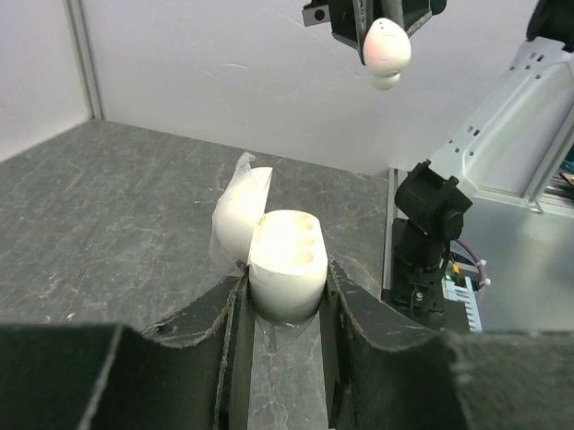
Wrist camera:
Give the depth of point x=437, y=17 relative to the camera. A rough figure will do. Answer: 0.63 metres.
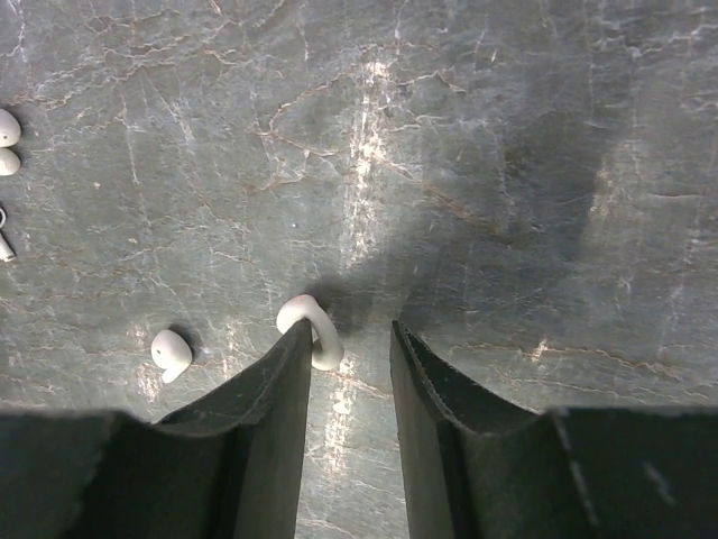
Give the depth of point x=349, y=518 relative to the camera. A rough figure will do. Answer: 0.20 metres.
